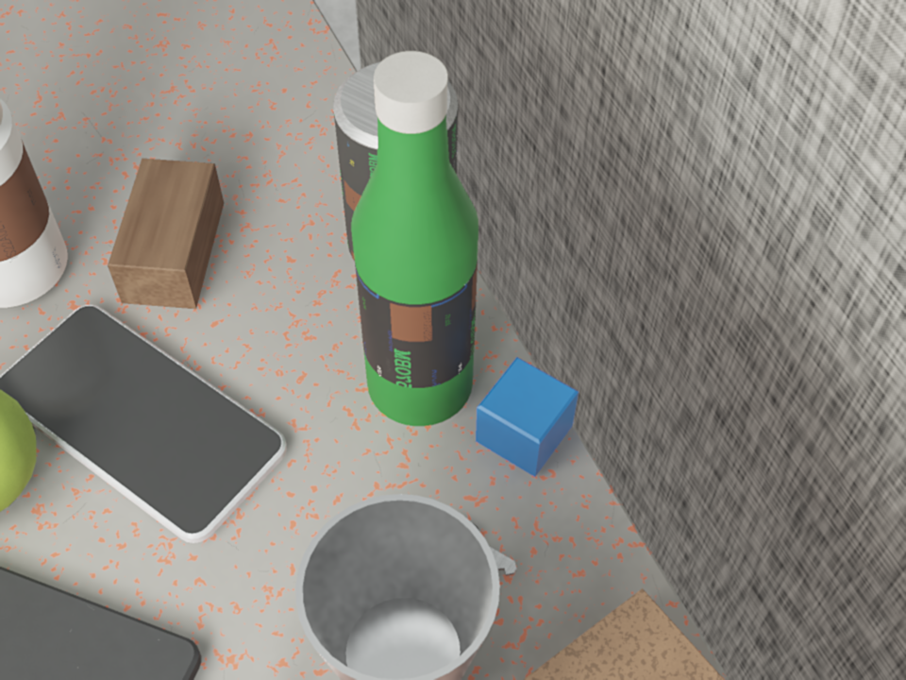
**Question:** i need the depth for the block at (167,233)
Answer in millimeters. Just the number.
**Answer:** 689

**Question:** Estimate how far from the lens the cup at (397,590) is. Answer in millimeters. Just the number.
**Answer:** 596

**Question:** Compute the depth of the phone at (143,422) in camera coordinates. Answer in millimeters. Just the number.
**Answer:** 652

**Question:** Which would the camera see as farther away: pixel (124,125) or pixel (231,620)?
**Answer:** pixel (124,125)

